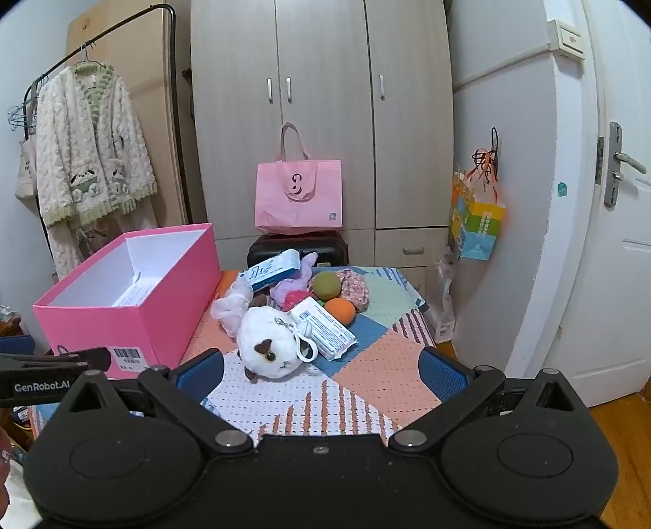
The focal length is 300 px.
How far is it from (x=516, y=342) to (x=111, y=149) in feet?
5.21

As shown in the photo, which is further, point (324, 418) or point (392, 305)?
point (392, 305)

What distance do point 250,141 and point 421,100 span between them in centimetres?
69.9

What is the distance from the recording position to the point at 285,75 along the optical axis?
3.124 feet

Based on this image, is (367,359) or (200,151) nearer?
(367,359)

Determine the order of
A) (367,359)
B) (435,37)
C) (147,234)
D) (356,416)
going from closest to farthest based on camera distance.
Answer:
1. (356,416)
2. (367,359)
3. (147,234)
4. (435,37)

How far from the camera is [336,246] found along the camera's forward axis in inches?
42.16

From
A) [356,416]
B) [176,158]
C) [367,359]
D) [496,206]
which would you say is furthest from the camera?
[176,158]

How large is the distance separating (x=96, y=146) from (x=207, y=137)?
46.0 centimetres

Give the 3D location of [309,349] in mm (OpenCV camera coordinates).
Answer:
(-12, 75, 338)

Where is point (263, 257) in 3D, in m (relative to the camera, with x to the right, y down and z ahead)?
(-0.201, -0.087, 1.056)

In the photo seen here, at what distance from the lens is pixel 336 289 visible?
410 millimetres

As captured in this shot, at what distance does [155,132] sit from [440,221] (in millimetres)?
1347

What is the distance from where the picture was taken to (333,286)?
0.41 metres

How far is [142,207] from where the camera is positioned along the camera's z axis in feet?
3.90

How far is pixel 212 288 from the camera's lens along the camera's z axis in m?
0.51

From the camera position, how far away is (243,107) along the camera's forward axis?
100.3 centimetres

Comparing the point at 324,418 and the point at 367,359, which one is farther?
the point at 367,359

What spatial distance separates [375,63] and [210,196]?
0.85 meters

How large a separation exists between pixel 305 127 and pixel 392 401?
1051mm

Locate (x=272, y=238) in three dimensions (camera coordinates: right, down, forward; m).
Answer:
(-0.180, -0.167, 1.141)

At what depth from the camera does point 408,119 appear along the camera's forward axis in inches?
41.02

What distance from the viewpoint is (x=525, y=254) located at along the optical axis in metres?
0.68
